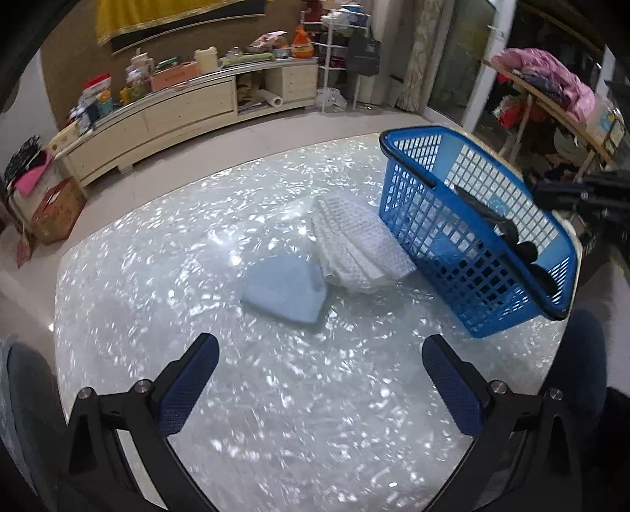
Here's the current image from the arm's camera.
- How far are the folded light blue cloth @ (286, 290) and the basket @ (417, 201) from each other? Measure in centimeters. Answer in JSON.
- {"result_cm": 16.9}
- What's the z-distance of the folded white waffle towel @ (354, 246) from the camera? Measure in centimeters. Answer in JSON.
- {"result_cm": 26.7}
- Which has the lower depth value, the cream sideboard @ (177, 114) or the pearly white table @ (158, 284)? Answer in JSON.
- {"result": "pearly white table"}
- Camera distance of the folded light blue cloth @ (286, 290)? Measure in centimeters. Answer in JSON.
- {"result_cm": 26.0}
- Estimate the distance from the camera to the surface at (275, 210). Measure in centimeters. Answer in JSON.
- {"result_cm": 33.4}
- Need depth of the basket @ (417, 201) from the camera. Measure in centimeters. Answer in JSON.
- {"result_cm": 22.7}
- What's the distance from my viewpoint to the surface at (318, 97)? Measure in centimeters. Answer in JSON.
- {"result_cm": 146.7}
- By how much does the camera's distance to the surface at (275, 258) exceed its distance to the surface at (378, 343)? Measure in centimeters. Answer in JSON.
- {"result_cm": 4.6}
